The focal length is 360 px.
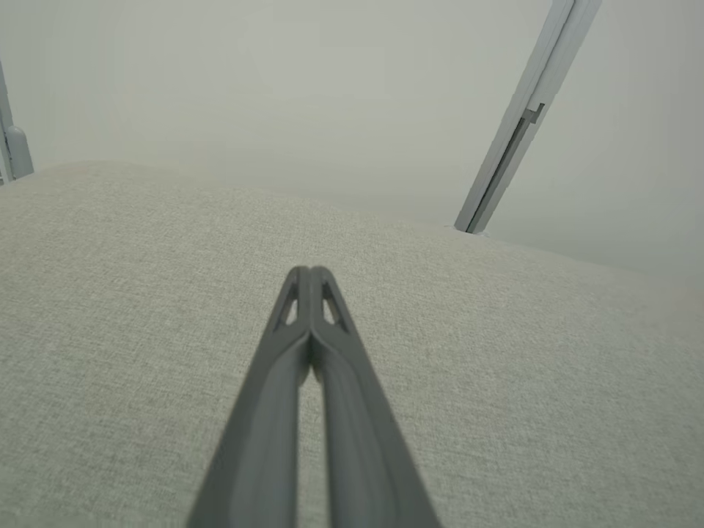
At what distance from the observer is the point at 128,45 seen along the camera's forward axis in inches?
24.37

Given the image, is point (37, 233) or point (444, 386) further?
point (37, 233)

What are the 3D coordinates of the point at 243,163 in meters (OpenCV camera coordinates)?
(-0.228, -0.214, 0.734)

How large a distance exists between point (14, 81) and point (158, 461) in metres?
0.938

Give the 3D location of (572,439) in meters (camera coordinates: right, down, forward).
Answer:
(0.135, 0.108, 0.230)

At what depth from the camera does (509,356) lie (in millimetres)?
275

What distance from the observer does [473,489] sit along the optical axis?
0.193 metres

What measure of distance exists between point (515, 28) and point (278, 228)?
0.537 m

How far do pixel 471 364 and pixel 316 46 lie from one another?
1.942 ft

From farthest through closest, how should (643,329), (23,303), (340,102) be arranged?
1. (340,102)
2. (643,329)
3. (23,303)

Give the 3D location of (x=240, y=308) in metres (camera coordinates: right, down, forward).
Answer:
(-0.079, 0.031, 0.250)

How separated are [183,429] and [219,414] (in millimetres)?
19

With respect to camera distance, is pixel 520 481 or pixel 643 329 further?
pixel 643 329

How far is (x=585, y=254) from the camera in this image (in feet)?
2.647

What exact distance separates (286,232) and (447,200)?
49.1 cm

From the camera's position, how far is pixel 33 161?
76.3cm

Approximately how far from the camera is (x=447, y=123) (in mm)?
673

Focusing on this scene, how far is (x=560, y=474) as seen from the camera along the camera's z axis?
0.693 feet

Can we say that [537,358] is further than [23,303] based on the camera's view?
Yes

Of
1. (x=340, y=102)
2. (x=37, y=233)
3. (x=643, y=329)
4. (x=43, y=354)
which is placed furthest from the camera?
(x=340, y=102)

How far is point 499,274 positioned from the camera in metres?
0.378

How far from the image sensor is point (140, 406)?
179 millimetres

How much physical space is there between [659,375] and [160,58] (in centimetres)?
84.1
